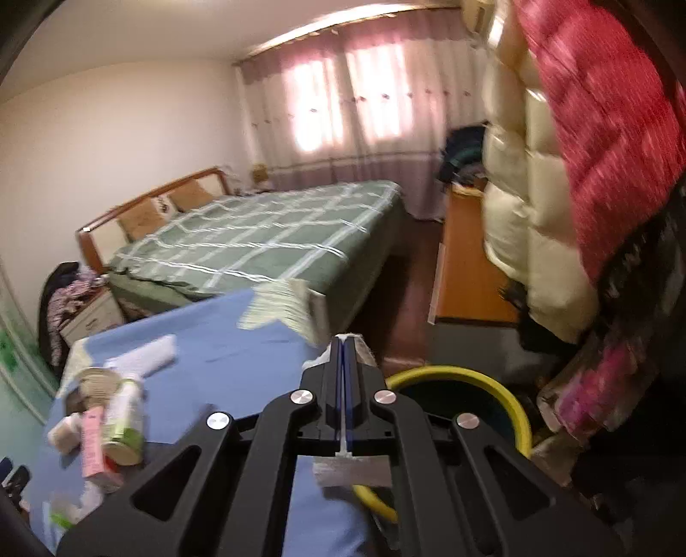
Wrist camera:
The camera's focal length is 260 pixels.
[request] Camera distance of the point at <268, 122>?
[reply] 2952 mm.
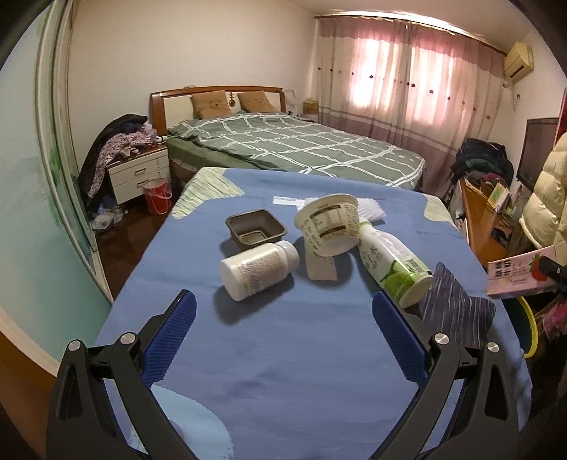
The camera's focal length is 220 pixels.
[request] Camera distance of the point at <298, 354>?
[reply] 185 mm.
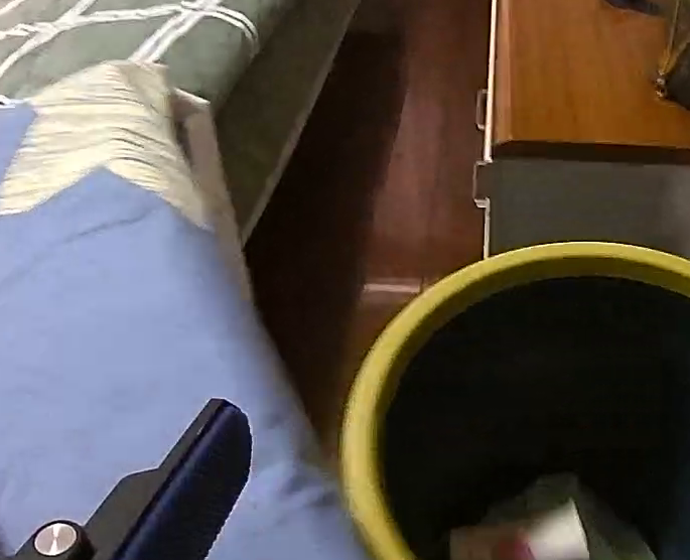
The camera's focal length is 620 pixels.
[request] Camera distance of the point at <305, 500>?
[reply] 204 mm.
